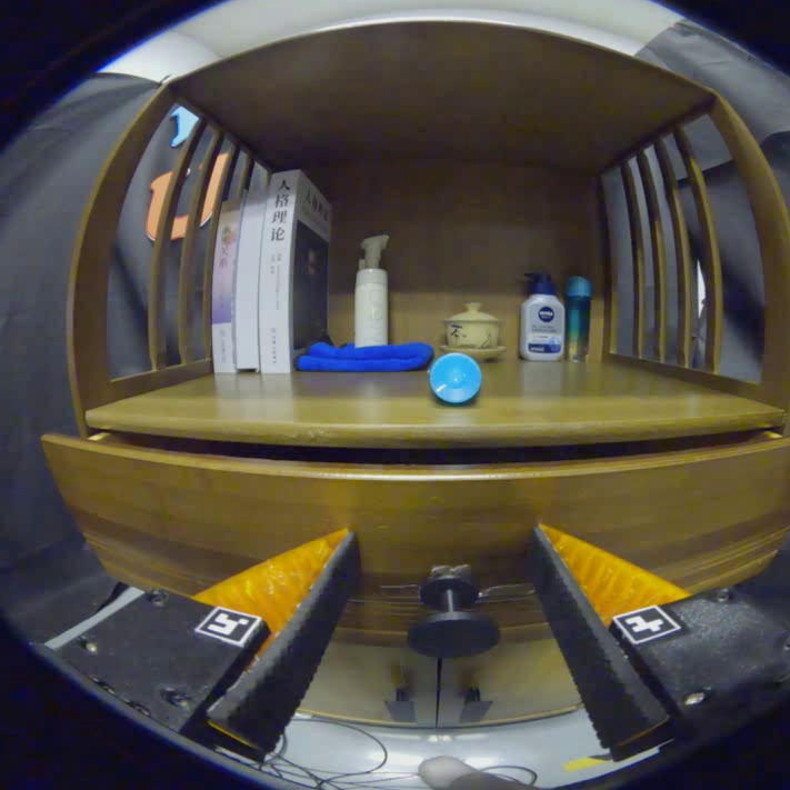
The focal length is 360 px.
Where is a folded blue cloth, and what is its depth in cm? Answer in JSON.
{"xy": [366, 357], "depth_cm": 38.5}
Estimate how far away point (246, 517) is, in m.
0.132
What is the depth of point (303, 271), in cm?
40.0
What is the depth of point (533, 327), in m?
0.477
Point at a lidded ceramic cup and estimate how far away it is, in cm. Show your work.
Pixel: (472, 326)
Endpoints: (443, 330), (500, 333)
Size in the image = √((500 - 443)² + (333 - 330)²) = 57 px
Real size ≈ 7.4 cm
Depth = focal length × real size / size in the image = 360 × 7.4 / 57 = 46.7 cm
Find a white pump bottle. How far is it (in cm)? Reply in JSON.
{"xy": [371, 296], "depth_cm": 47.7}
